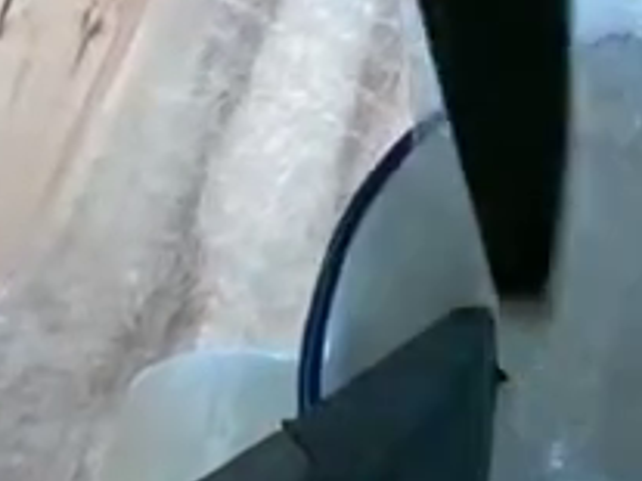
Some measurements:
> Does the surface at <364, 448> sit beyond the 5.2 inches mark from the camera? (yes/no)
No.
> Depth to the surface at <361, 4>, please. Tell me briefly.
Roughly 10.2 inches.
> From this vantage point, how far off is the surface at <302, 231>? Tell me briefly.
9.1 inches from the camera.
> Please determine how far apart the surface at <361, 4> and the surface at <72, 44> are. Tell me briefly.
Roughly 2.8 inches.
